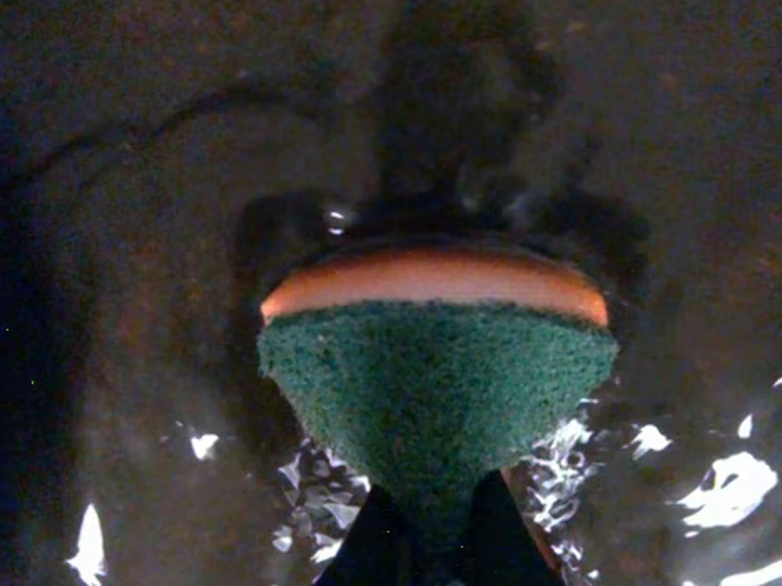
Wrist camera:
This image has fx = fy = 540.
finger alignment to the green sponge (inches; count right and down as positive): 0.0, -1.1
